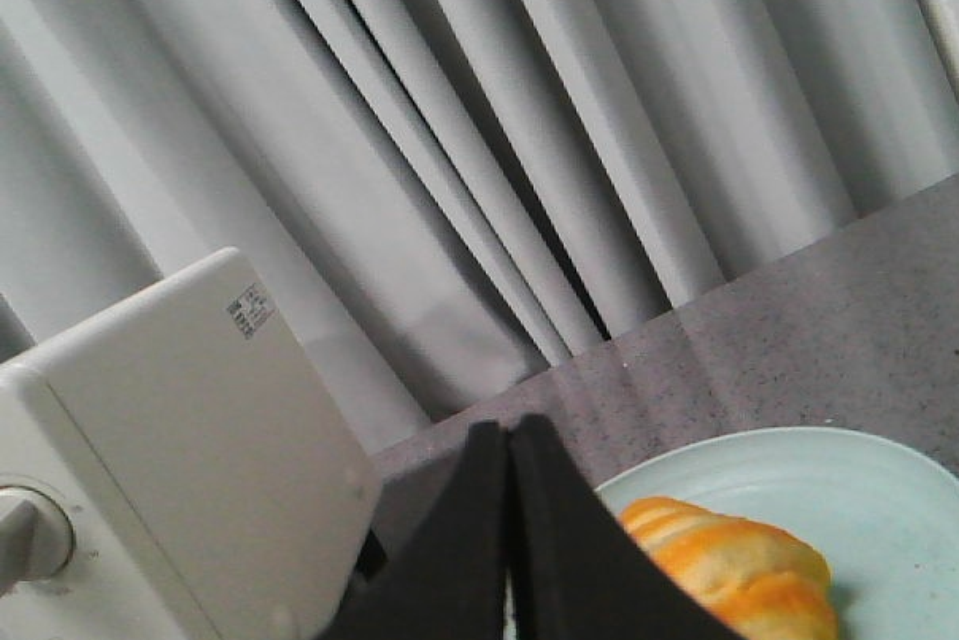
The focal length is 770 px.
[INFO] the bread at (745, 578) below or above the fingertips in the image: below
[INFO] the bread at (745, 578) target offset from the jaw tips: 7.4 centimeters right / 11.0 centimeters down / 9.9 centimeters forward
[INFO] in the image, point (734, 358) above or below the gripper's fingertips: above
